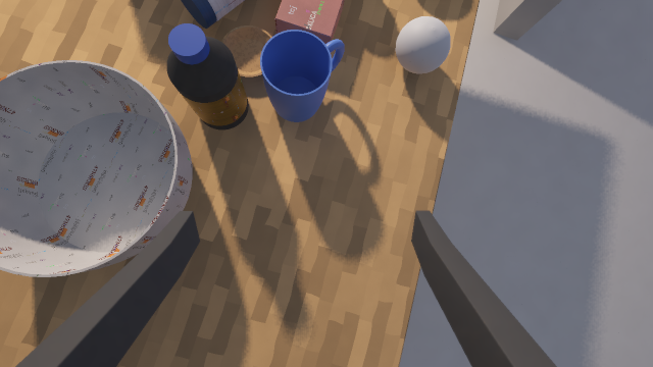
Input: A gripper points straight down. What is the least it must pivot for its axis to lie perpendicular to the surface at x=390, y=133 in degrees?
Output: 0 degrees.
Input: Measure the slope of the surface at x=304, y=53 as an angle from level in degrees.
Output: 88 degrees.
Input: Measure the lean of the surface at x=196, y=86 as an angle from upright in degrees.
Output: 35 degrees.
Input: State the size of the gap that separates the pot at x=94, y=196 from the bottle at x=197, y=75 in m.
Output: 0.020 metres.
